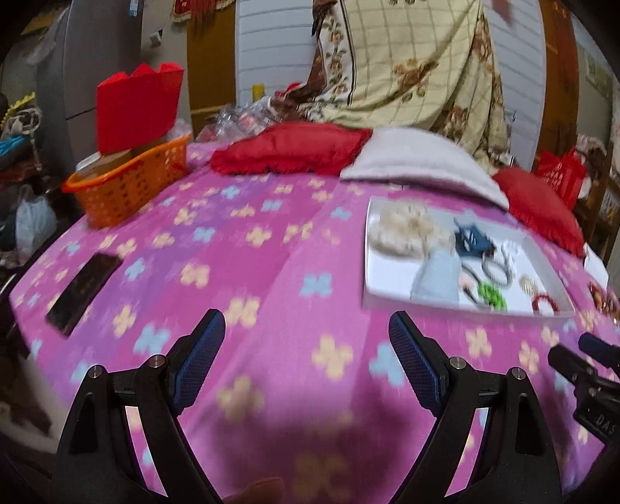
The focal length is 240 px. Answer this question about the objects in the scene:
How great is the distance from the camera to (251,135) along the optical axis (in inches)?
34.84

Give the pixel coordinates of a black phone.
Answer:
[83, 287]

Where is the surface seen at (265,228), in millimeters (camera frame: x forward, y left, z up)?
(355, 62, 38)

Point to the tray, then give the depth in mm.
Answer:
[391, 271], 281 mm

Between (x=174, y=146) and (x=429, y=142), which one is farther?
(x=429, y=142)

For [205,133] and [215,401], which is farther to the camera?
[205,133]

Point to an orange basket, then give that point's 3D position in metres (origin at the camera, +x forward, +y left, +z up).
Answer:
[128,186], at (0.348, 0.338, 0.127)

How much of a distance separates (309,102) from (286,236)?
0.859m

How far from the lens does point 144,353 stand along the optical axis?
182mm

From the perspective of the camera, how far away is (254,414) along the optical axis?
0.501 feet

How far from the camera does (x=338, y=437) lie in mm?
139

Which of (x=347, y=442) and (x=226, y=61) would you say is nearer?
(x=347, y=442)

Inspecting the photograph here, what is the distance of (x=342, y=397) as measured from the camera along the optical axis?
0.167 metres

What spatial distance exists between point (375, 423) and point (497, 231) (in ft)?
1.390

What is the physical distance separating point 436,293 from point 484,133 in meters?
1.108

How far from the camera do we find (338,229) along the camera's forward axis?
355 mm

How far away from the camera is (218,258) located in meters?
0.299

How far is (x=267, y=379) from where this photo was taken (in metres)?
0.178

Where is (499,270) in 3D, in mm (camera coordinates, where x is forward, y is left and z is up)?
(277, -294, -26)

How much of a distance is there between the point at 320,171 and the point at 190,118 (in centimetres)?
117.4
